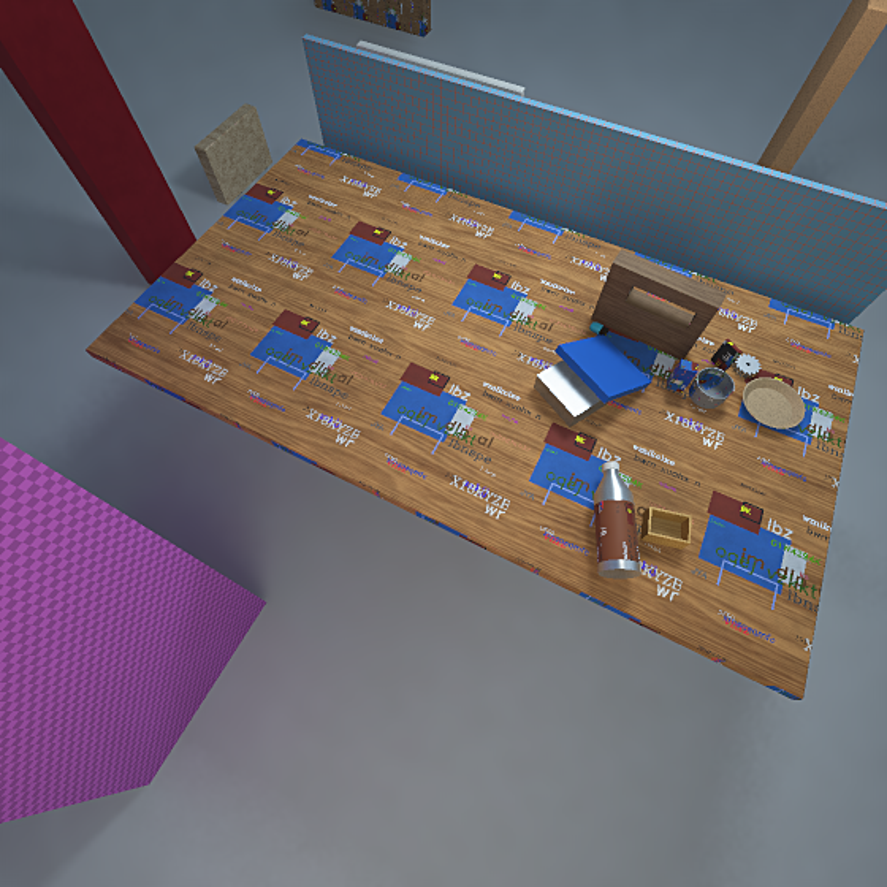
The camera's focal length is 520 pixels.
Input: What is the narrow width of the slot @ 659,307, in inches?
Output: 1.8
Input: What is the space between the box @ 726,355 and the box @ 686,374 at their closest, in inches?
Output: 3.5
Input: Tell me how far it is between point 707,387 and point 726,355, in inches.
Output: 2.9
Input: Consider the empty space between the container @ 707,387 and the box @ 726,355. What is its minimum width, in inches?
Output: 1.4
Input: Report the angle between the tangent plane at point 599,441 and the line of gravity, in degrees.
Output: 90
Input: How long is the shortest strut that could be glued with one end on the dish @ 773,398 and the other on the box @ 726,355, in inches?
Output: 1.9
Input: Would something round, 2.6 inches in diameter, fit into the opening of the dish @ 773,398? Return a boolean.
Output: True
